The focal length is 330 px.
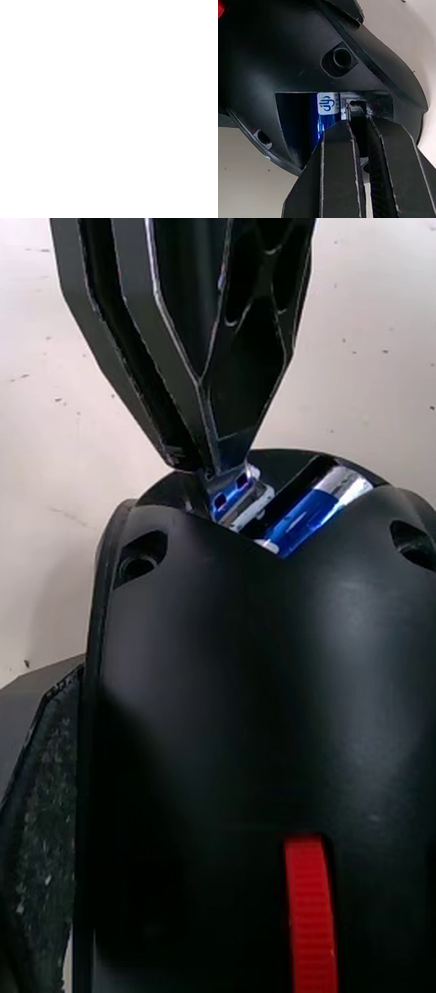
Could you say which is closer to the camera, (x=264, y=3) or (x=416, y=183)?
(x=416, y=183)

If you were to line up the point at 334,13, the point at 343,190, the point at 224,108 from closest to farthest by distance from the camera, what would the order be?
the point at 343,190, the point at 334,13, the point at 224,108

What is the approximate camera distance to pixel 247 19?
0.104 metres

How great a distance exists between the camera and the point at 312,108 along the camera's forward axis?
0.366 feet

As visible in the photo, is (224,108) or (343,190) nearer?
(343,190)

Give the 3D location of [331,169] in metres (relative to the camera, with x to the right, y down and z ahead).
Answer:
(0.001, 0.013, 0.072)

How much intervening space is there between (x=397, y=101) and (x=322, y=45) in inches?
1.11

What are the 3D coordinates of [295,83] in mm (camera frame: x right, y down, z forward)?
(-9, -8, 100)

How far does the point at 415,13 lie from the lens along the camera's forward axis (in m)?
0.111

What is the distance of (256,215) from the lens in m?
0.157

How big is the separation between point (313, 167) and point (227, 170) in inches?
3.62

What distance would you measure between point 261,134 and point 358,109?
0.114ft

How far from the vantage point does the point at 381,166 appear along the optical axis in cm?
7.3

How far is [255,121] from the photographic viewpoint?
0.361 ft

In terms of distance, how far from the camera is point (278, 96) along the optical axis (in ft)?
0.343

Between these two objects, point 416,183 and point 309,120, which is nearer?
point 416,183

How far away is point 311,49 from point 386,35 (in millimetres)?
33

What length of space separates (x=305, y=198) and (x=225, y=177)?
4.05 inches

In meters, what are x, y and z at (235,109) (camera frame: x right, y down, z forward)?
(-0.031, 0.000, 0.113)

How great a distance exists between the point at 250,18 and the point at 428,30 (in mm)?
59

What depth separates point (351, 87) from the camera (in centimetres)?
9.7

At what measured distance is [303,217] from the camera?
0.063 m

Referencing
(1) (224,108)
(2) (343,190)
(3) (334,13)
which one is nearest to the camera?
(2) (343,190)
